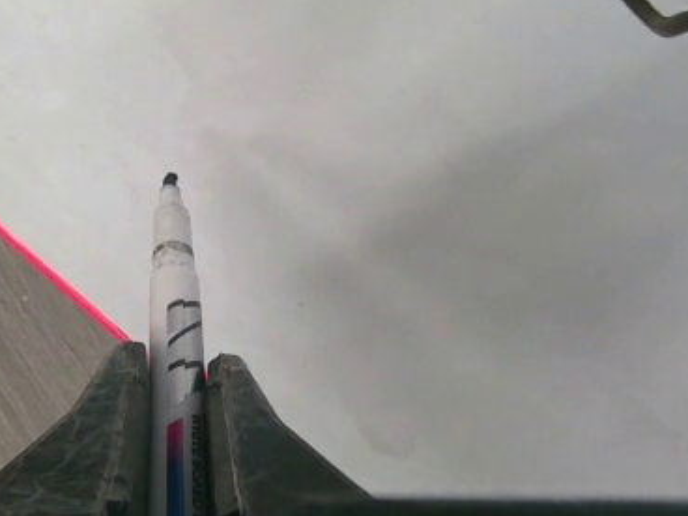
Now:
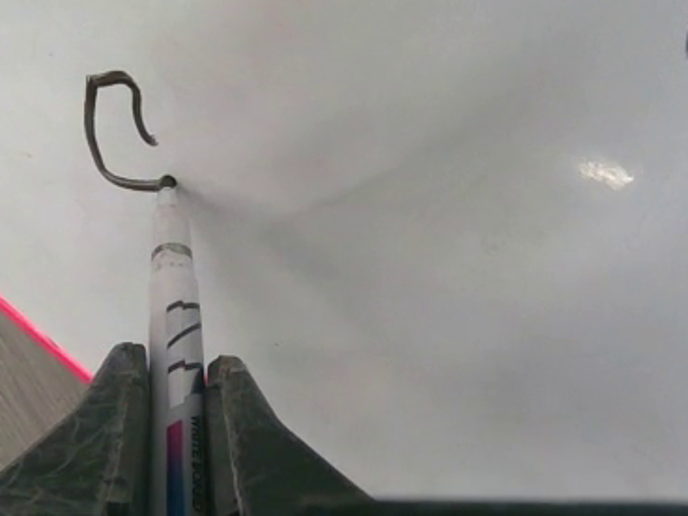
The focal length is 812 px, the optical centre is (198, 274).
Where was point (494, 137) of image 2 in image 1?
[439, 65]
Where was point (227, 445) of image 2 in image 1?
on the gripper
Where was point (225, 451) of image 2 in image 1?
on the gripper
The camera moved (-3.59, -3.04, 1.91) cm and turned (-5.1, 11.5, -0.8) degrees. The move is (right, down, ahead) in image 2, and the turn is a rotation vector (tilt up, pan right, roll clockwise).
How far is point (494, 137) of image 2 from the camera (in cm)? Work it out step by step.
Match in image 1: (439, 65)
Lens distortion: small
Corrected for the turn = (439, 65) rotated by (5.1, -11.5, 0.8) degrees = (277, -2)
Shift in x = 277 - 494 = -217 px
Pixels from centre = 277 - 198 = 79 px
Depth = (focal length · move right - pixels from centre · move ahead) / shift = (812 · (-3.59) - 79 · 1.91) / (-217) = (-2915.08 - 150.89) / (-217) = -3065.97 / (-217) = 14.1 cm
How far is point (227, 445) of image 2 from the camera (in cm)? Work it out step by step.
Match in image 1: it moves with the camera, so can't triangulate
Estimated depth ≈ 9.8 cm
